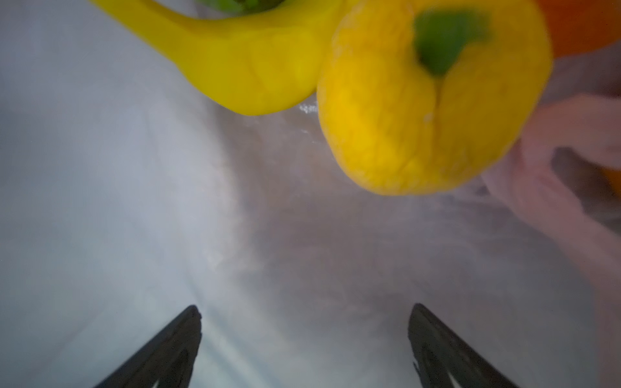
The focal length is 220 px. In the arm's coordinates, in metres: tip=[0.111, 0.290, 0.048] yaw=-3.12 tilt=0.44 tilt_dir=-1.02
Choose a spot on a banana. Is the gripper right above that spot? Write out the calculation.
Banana: pixel (235, 63)
Spot straight below the gripper: (316, 278)
Offset right in the picture ≈ -0.023 m
Offset up in the picture ≈ 0.096 m
Picture right, in the arm's axes = (cos(yaw), sin(yaw)) = (cos(-3.12), sin(-3.12)) = (-1.000, -0.022)
Picture up, in the arm's axes = (-sin(yaw), cos(yaw)) = (0.022, -1.000)
Move = offset right × picture right + offset up × picture up = -0.023 × (-1.000, -0.022) + 0.096 × (0.022, -1.000) = (0.025, -0.095) m
Goal = tip + move = (0.111, 0.290) + (0.025, -0.095) = (0.136, 0.195) m
Distance to move = √(0.025² + (-0.095)²) = 0.098 m
Lined up (within 0.02 m)? 0.098 ≥ 0.02, so no
